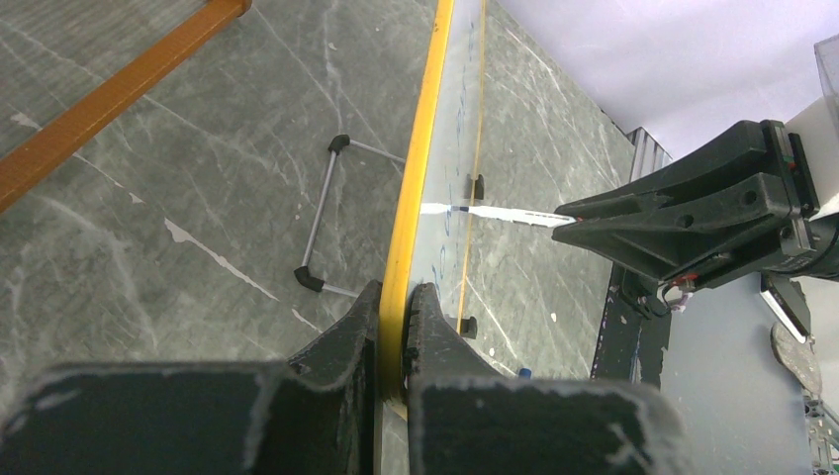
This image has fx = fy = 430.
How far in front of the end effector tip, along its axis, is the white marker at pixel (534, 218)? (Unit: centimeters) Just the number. 11.2
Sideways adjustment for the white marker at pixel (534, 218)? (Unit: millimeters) right by 83
